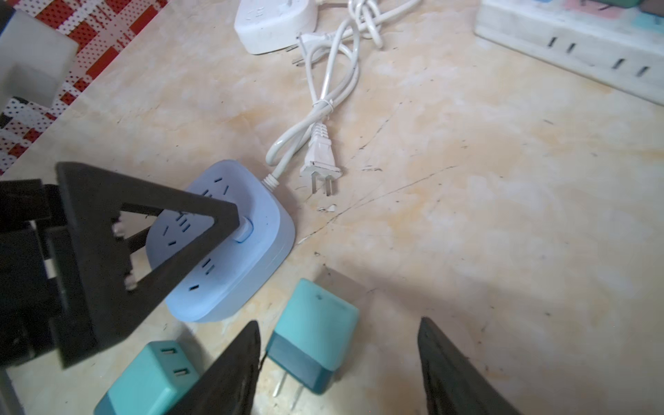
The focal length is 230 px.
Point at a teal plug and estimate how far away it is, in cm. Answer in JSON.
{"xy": [316, 322], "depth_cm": 13.2}
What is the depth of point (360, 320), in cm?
14.9
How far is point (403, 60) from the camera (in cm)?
23.1
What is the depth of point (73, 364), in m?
0.082
